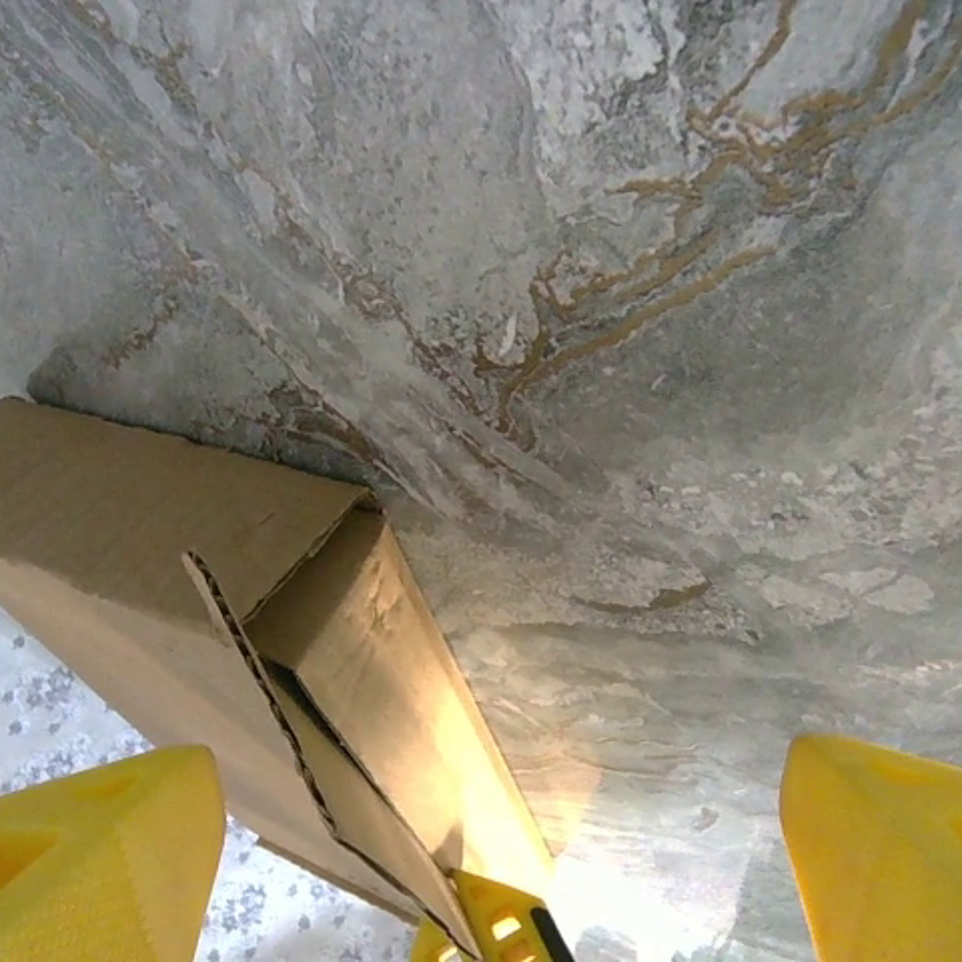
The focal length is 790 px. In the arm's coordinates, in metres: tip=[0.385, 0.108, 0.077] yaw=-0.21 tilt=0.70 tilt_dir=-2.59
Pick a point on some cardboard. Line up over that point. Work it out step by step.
Cardboard: pixel (75, 516)
Spot straight below the gripper: (698, 436)
Error right in the image ≈ -0.146 m
Error up in the image ≈ -0.073 m
Image right, in the arm's axes = (cos(yaw), sin(yaw)) = (cos(-0.21), sin(-0.21)) = (0.978, -0.208)
Image up, in the arm's axes = (-sin(yaw), cos(yaw)) = (0.208, 0.978)
Move = error right × image right + error up × image up = -0.146 × (0.978, -0.208) + (-0.073) × (0.208, 0.978) = (-0.158, -0.041) m
Target = tip + move = (0.385, 0.108) + (-0.158, -0.041) = (0.227, 0.067) m
Distance to move = √((-0.158)² + (-0.041)²) = 0.163 m
Lined up before the move (within 0.02 m)? 0.163 ≥ 0.02, so no
